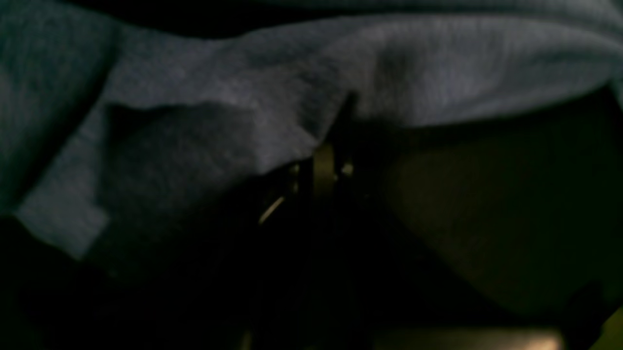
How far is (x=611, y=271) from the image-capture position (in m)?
0.116

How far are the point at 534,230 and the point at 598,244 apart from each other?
0.114 ft

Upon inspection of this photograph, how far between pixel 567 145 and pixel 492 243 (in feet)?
0.177

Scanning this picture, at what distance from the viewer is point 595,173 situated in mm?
113

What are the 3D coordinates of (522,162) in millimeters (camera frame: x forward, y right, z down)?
(108, 85, -6)

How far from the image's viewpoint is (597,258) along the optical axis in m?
0.114

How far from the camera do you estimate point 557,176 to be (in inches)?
4.35

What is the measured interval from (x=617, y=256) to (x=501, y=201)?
0.067m

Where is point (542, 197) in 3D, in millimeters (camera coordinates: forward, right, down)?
(109, 94, 8)

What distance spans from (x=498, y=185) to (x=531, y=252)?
0.032 metres

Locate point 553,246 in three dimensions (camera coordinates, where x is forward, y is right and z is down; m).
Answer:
(0.111, 0.100, 0.029)

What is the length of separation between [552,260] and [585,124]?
0.199 feet

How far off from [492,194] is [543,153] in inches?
1.15

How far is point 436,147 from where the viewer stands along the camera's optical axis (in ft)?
0.333

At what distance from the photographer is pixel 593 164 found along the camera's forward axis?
4.45 inches

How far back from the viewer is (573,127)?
0.111 m

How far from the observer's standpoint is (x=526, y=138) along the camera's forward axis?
0.108 metres

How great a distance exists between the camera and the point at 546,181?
110 mm
